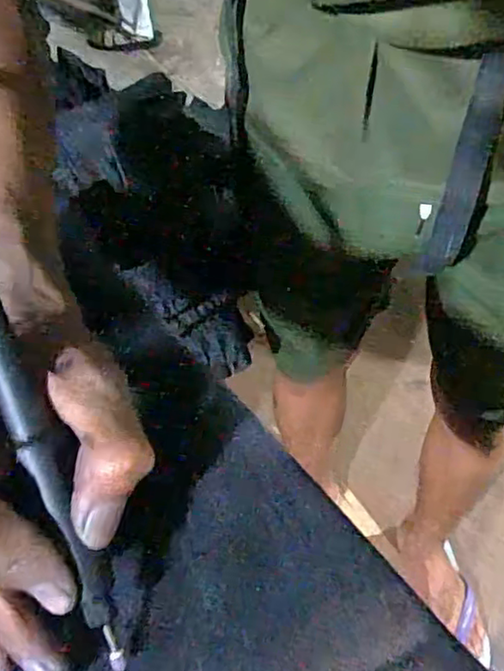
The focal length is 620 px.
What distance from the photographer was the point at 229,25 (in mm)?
494

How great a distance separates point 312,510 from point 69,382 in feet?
0.367

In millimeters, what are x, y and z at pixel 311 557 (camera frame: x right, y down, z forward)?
(23, 88, 246)

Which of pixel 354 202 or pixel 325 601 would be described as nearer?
pixel 325 601

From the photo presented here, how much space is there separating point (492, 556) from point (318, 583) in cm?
108.9

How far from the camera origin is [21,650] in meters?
0.213

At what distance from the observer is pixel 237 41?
1.624 ft

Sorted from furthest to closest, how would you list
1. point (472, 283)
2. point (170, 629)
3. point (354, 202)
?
point (472, 283) > point (354, 202) > point (170, 629)

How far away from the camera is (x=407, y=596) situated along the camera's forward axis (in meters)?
0.234

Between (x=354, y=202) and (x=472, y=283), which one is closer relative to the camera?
(x=354, y=202)

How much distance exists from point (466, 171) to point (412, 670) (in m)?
0.326

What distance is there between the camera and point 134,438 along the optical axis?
20.7 centimetres

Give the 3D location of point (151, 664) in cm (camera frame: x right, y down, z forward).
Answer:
(-3.7, 12.0, 22.6)

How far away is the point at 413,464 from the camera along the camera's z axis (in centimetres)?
133.5

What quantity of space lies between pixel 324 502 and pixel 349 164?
0.319 meters

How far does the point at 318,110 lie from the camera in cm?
48.1

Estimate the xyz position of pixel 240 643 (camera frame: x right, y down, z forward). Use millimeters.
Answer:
(-4, 114, 230)

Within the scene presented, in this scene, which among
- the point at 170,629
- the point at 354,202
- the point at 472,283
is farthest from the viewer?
the point at 472,283

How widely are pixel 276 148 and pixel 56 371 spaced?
0.353m

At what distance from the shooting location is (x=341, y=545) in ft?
0.814

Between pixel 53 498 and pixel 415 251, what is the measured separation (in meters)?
0.392

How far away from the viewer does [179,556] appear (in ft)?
0.813
